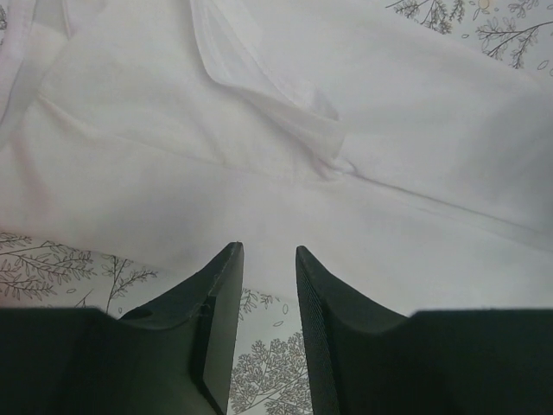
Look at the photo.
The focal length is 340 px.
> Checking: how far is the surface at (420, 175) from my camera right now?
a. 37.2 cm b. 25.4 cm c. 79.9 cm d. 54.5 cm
b
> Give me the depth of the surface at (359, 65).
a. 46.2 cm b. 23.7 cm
b
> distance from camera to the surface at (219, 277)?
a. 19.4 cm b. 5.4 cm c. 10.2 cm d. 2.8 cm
c
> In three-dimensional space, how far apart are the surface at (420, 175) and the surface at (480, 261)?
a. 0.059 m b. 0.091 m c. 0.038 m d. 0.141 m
b
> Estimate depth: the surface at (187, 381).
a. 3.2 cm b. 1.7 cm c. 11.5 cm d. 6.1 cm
d
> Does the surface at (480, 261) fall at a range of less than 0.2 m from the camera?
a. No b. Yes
a
